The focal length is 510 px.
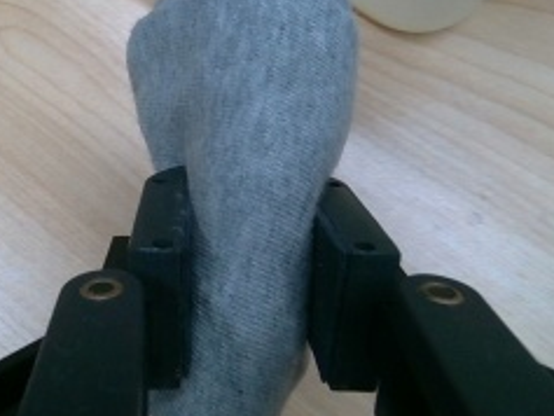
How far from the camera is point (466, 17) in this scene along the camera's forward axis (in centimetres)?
19.6

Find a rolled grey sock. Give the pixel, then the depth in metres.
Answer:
(246, 113), 0.076 metres

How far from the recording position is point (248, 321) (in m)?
0.082

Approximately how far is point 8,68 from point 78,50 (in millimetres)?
26

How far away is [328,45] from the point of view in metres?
0.075

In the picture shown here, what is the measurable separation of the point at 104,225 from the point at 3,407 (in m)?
0.108

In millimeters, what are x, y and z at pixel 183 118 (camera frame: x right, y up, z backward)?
(-16, 16, -87)

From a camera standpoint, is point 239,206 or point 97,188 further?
point 97,188

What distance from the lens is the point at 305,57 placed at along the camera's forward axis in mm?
74

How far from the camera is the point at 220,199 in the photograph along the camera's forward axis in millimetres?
80

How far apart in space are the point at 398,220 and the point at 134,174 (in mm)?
90

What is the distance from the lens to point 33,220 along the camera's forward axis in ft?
0.529

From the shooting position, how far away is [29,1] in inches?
6.99

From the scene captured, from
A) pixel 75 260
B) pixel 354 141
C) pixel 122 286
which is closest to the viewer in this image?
pixel 122 286

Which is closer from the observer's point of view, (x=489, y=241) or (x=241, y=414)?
(x=241, y=414)

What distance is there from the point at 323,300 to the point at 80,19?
0.493 feet

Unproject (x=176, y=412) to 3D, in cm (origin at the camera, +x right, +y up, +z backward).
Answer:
(-1.7, -3.5, -8.6)

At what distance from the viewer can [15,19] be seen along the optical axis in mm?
176
